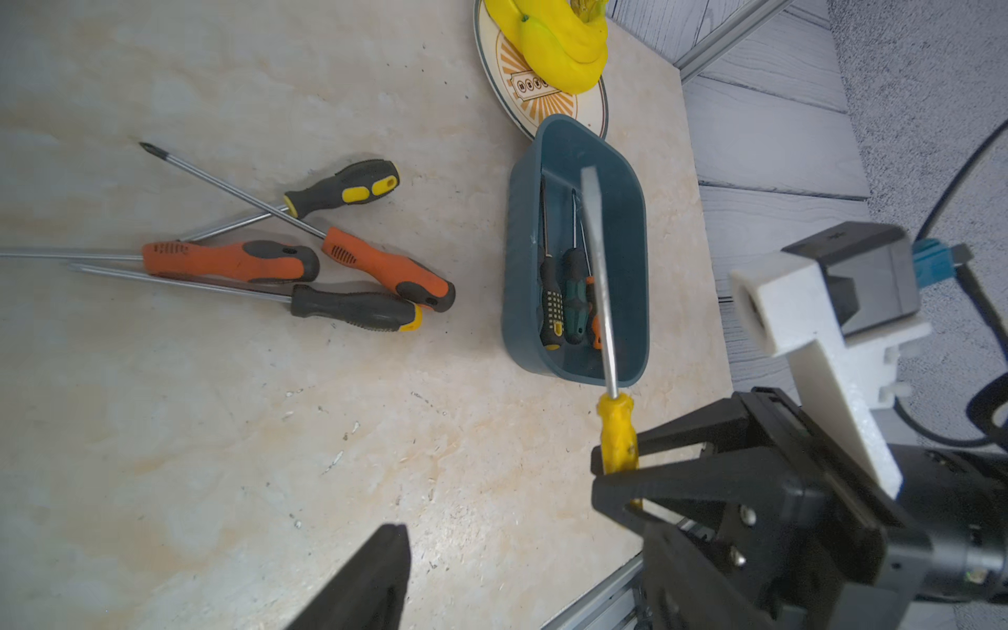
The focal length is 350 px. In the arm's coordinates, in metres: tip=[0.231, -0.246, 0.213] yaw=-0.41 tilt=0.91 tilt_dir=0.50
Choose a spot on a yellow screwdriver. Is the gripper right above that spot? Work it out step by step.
Yellow screwdriver: at (614, 403)
Spot straight below the gripper: (339, 457)
Gap right in the picture ~ 0.077 m
Gap up in the picture ~ 0.032 m
Picture right, in the arm's axes = (cos(yaw), sin(yaw)) = (cos(-0.41), sin(-0.41)) = (0.917, -0.399)
Picture up, in the arm's axes = (-sin(yaw), cos(yaw)) = (0.399, 0.917)
Move = gap right * picture right + gap up * picture up = 0.077 * (0.917, -0.399) + 0.032 * (0.399, 0.917) = (0.083, -0.001) m
Goal = tip + move = (0.231, -0.246) + (0.083, -0.001) = (0.314, -0.247) m
Length of the move = sqrt(0.083**2 + (-0.001)**2) = 0.083 m
Lined up (within 0.02 m)? 0.083 >= 0.02, so no
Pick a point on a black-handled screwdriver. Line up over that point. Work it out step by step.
Black-handled screwdriver: at (551, 307)
Spot straight below the gripper: (339, 457)
Gap right in the picture ~ 0.174 m
Gap up in the picture ~ 0.121 m
Picture right, in the arm's axes = (cos(yaw), sin(yaw)) = (cos(-0.41), sin(-0.41)) = (0.917, -0.399)
Picture up, in the arm's axes = (-sin(yaw), cos(yaw)) = (0.399, 0.917)
Move = gap right * picture right + gap up * picture up = 0.174 * (0.917, -0.399) + 0.121 * (0.399, 0.917) = (0.208, 0.042) m
Goal = tip + move = (0.231, -0.246) + (0.208, 0.042) = (0.439, -0.204) m
Length of the move = sqrt(0.208**2 + 0.042**2) = 0.212 m
Lined up to begin with (within 0.02 m)? 0.212 >= 0.02, so no
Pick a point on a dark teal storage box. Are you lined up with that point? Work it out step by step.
Dark teal storage box: at (565, 149)
Spot straight below the gripper: (339, 457)
Gap right in the picture ~ 0.191 m
Gap up in the picture ~ 0.288 m
Picture right, in the arm's axes = (cos(yaw), sin(yaw)) = (cos(-0.41), sin(-0.41)) = (0.917, -0.399)
Picture up, in the arm's axes = (-sin(yaw), cos(yaw)) = (0.399, 0.917)
Move = gap right * picture right + gap up * picture up = 0.191 * (0.917, -0.399) + 0.288 * (0.399, 0.917) = (0.290, 0.188) m
Goal = tip + move = (0.231, -0.246) + (0.290, 0.188) = (0.521, -0.058) m
Length of the move = sqrt(0.290**2 + 0.188**2) = 0.346 m
Lined up (within 0.02 m)? 0.346 >= 0.02, so no
